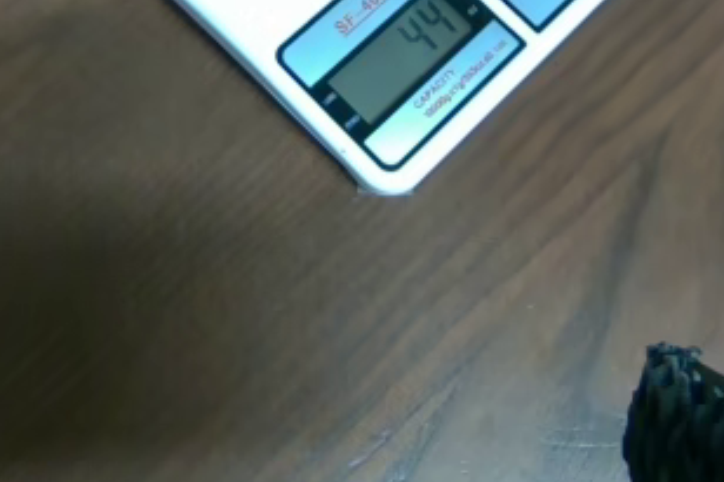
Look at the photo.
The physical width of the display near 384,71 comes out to 0.020 meters.
